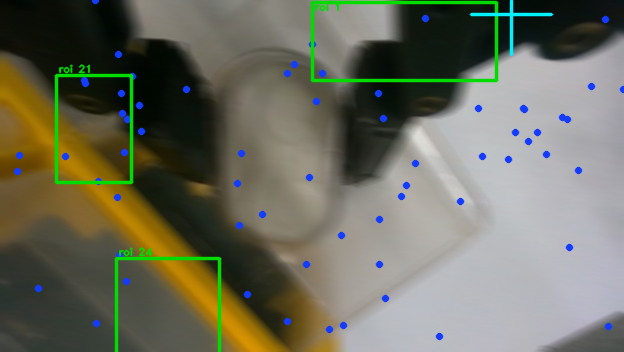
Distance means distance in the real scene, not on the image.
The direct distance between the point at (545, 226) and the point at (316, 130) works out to 24 centimeters.
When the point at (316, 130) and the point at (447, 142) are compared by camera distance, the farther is the point at (447, 142).
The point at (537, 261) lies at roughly 24 centimeters from the camera.
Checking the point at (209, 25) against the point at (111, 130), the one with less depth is the point at (111, 130).
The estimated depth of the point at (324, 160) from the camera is 8 centimeters.
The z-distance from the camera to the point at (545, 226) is 24 centimeters.
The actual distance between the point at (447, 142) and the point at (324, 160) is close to 17 centimeters.
